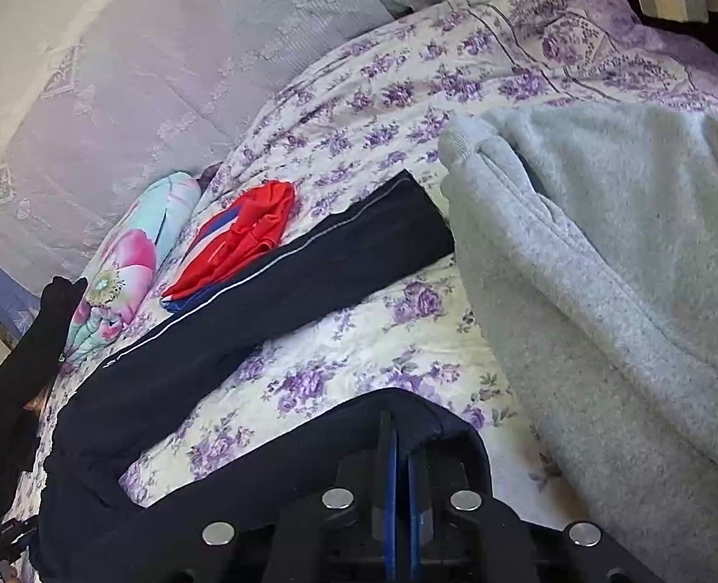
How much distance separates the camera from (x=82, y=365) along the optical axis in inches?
27.30

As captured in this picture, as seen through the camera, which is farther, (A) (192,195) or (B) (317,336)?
(A) (192,195)

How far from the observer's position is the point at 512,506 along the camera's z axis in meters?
0.145

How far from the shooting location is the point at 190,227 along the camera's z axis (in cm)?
80.5

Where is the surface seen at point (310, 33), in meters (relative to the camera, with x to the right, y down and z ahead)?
(-0.107, -0.498, 0.619)

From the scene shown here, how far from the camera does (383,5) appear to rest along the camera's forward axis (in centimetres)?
57.8

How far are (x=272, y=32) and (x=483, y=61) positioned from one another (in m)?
0.413

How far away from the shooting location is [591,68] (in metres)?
0.403

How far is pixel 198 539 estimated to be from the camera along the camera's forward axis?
0.062 metres

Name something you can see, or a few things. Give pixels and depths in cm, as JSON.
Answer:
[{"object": "pants", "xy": [275, 302], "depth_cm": 37.4}, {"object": "grey fleece garment", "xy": [680, 308], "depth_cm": 12.1}, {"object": "red garment", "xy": [242, 233], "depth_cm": 49.4}]

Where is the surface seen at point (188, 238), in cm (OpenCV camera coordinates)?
(-37.4, -12.0, 78.2)

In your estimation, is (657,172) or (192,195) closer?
(657,172)

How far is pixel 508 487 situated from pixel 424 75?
578 mm

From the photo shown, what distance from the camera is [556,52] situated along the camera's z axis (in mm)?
456

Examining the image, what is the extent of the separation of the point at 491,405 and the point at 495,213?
0.106m

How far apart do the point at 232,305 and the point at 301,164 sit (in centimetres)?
33.5

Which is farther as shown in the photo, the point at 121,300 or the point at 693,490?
the point at 121,300

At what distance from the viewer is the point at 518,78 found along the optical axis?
1.509 feet
